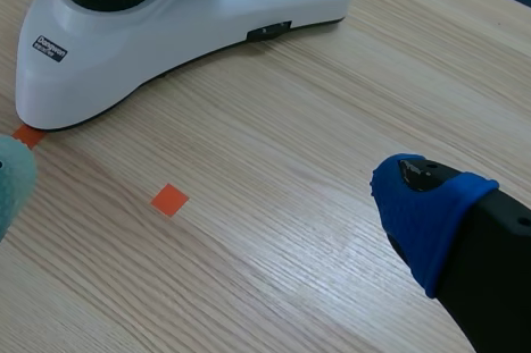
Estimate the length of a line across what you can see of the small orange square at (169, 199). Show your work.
True size ≈ 2.0 cm
Opposite edges: (159, 210), (179, 190)
Size in the image = √((179 − 159)² + (210 − 190)²) = 28 px
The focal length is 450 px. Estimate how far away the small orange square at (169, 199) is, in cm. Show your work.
Depth = focal length × true size ÷ size in the image = 450 × 2.0 ÷ 28 = 32.1 cm
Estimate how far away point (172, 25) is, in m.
0.317
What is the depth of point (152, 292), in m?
0.281
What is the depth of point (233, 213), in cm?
31.3
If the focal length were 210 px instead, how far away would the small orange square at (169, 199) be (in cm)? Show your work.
Depth = focal length × true size ÷ size in the image = 210 × 2.0 ÷ 28 = 15.0 cm
